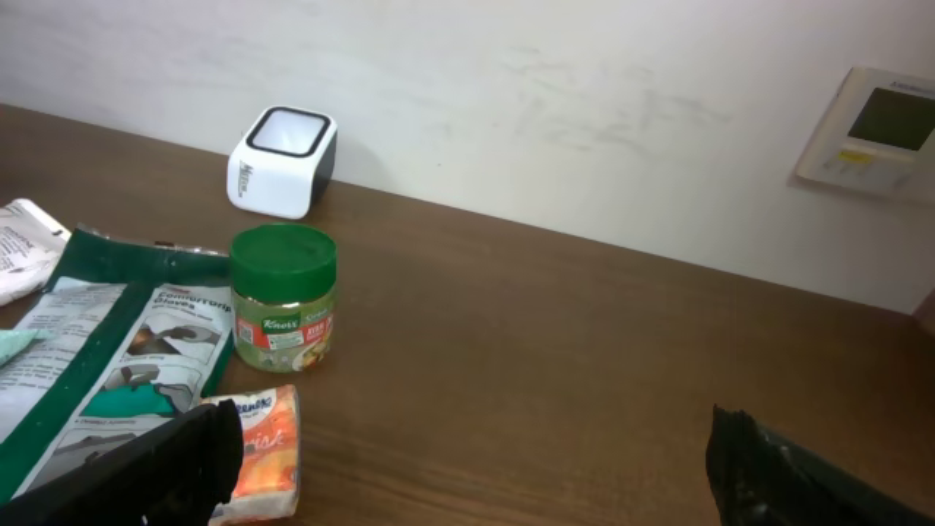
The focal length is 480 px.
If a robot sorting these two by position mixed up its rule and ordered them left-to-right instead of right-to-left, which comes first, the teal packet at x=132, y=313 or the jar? the teal packet
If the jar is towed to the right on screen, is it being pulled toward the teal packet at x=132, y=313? no
